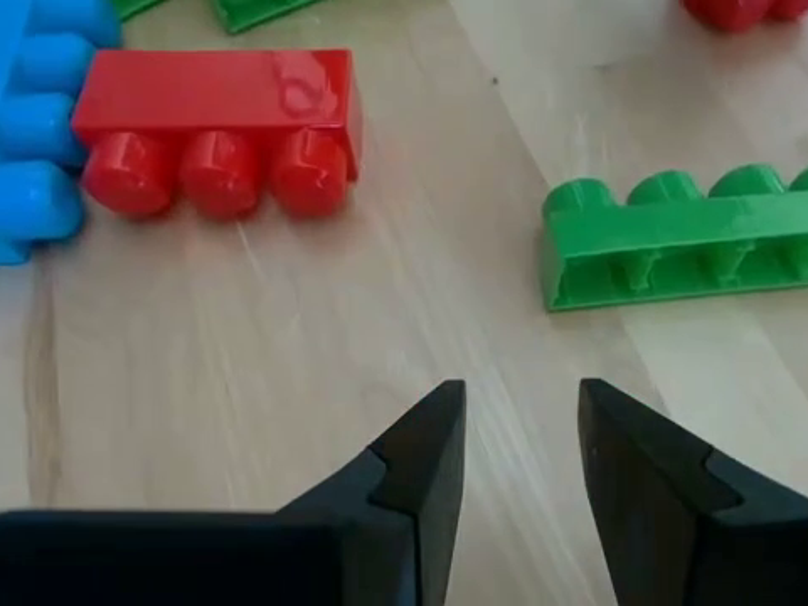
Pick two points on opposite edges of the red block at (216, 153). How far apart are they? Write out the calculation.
Actual size ≈ 6.2 cm
Edge pixels: (216, 52), (217, 217)
Size in the image = √((217 - 216)² + (217 - 52)²) = 165 px
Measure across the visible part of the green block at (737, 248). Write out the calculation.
Actual size ≈ 4.4 cm
Edge pixels: (730, 171), (742, 292)
Size in the image = √((742 - 730)² + (292 - 171)²) = 122 px
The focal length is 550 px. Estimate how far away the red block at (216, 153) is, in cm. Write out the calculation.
Distance = focal length · actual size / size in the image = 550 · 6.2 / 165 = 20.7 cm
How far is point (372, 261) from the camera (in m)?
0.202
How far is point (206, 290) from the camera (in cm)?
19.5
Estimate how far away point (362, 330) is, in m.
0.189
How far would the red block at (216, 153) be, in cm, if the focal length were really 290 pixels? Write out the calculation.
Distance = focal length · actual size / size in the image = 290 · 6.2 / 165 = 10.9 cm
